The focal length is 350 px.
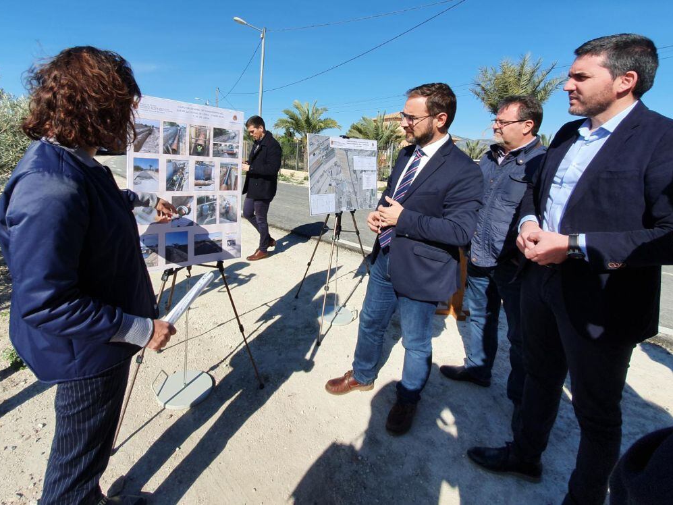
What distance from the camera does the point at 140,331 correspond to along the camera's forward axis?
1314 millimetres

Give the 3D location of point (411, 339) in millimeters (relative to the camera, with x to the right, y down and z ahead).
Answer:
(479, 552, 2187)

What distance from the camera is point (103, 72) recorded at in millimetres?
1221

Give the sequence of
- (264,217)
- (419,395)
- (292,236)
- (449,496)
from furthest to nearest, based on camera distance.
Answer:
(292,236)
(264,217)
(419,395)
(449,496)

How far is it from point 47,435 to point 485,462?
261 centimetres

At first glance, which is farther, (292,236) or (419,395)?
(292,236)

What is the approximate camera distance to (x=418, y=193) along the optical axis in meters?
2.06

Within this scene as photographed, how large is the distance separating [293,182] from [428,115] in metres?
19.1

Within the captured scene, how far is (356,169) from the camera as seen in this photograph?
3.64 m

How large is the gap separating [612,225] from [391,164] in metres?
18.5

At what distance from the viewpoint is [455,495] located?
186cm

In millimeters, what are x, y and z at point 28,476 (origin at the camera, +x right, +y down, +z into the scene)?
(-1625, 1188, 1884)

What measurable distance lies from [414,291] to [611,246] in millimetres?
1002

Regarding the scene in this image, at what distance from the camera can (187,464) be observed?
2.00m

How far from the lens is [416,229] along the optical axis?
1.95 m

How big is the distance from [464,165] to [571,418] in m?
1.96

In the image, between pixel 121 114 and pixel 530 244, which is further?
pixel 530 244

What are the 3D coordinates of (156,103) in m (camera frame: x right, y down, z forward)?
(-1.05, -0.87, 2.06)

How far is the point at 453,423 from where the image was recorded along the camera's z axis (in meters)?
2.35

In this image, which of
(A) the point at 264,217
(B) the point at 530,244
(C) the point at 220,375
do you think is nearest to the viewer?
(B) the point at 530,244

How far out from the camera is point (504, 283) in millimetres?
2370

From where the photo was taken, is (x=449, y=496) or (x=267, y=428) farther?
(x=267, y=428)

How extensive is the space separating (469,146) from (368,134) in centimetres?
855
